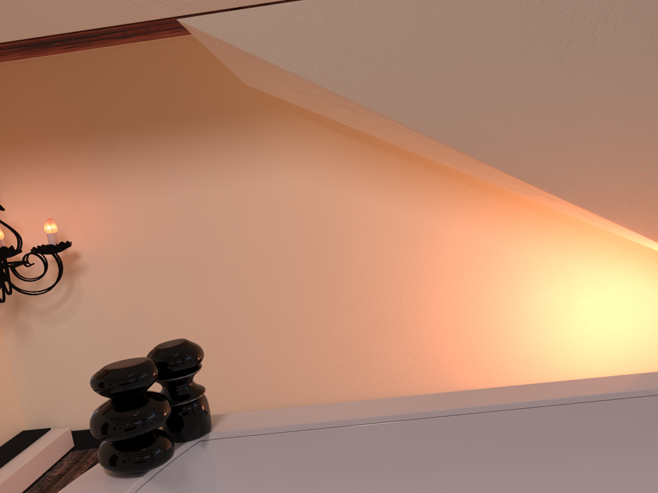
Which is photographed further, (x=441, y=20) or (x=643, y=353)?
(x=643, y=353)

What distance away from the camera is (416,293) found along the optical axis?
8.86ft

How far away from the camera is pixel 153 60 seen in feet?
8.60

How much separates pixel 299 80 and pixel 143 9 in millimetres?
397

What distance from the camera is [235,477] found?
4.07ft

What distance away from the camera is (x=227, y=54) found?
1.50 meters

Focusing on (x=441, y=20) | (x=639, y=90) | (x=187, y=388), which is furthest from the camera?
(x=639, y=90)

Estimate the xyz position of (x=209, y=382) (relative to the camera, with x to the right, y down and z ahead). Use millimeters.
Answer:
(-595, 565, 2843)

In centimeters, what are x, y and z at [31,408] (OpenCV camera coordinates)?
(-153, 72, 292)

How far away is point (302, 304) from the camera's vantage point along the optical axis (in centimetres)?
274

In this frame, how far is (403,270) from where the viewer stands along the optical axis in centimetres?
269

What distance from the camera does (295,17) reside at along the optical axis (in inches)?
51.2

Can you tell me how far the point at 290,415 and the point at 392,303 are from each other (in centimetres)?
151

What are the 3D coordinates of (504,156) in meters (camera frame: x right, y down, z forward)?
(0.49, -0.31, 1.58)

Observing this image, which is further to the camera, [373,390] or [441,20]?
[373,390]

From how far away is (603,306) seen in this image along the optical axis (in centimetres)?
267

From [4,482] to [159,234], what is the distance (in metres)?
1.24

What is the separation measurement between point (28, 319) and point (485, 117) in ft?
7.92

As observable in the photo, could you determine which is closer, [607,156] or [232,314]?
[607,156]

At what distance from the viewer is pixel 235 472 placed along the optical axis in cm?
124

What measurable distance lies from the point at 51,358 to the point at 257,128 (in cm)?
155

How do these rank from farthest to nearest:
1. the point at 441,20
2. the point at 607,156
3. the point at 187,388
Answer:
the point at 607,156, the point at 441,20, the point at 187,388

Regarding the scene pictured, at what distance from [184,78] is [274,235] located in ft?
2.72
